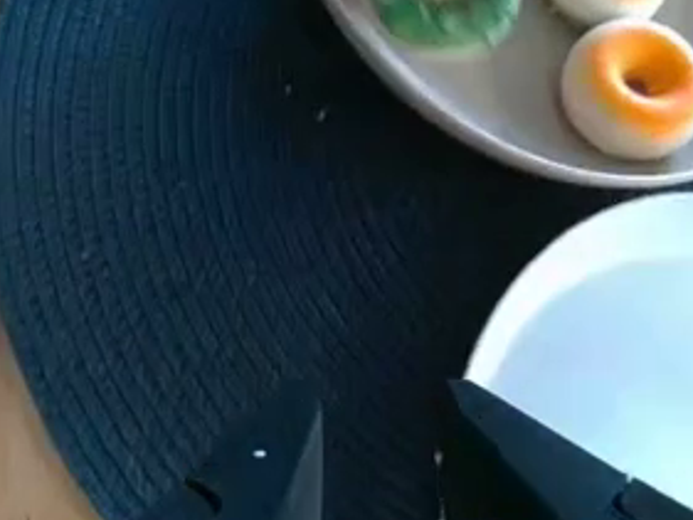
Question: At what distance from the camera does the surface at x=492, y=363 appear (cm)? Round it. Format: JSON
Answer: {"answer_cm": 23}

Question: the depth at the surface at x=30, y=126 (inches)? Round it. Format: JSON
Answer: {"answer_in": 9}

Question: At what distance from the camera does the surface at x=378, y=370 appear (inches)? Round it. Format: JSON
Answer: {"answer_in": 9}

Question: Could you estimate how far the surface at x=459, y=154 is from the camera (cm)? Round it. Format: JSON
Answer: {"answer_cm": 26}

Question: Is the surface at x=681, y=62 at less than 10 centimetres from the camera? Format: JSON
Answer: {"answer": false}

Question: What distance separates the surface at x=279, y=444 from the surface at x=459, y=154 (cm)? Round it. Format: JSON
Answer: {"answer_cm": 19}

